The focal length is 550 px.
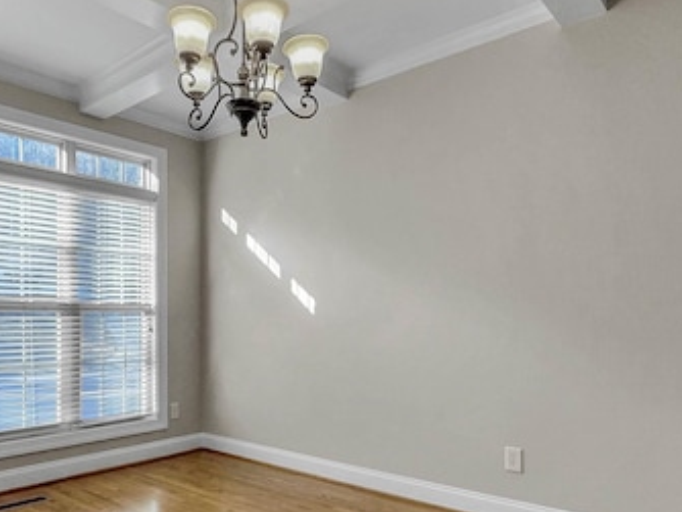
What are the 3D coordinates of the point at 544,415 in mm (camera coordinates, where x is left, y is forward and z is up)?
(-1061, 3172, -872)

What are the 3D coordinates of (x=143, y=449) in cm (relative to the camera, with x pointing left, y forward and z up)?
(160, 419, -157)

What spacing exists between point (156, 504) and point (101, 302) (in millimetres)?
1645

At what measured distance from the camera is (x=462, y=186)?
3549 millimetres

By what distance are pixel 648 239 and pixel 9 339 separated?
3.82 metres

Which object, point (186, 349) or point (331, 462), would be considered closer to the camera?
point (331, 462)

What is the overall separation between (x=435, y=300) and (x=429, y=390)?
562 millimetres

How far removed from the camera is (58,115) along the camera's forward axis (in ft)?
12.6

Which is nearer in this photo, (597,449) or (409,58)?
(597,449)

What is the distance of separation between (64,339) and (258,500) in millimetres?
1837

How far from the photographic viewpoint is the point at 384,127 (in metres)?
3.89

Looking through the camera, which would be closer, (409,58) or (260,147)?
(409,58)

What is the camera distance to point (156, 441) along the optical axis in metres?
4.33

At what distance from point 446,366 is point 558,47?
188cm

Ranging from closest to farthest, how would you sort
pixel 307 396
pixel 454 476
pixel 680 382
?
pixel 680 382
pixel 454 476
pixel 307 396

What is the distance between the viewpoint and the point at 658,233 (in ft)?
9.72

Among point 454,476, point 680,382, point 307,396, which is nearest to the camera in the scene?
point 680,382

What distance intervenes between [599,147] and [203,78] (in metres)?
2.06

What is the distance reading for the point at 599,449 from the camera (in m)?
3.02

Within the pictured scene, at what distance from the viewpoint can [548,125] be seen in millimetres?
3300

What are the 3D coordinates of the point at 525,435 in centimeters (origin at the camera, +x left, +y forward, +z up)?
(-98, 321, -100)

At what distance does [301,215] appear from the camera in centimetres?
425

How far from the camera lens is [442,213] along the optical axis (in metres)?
3.61
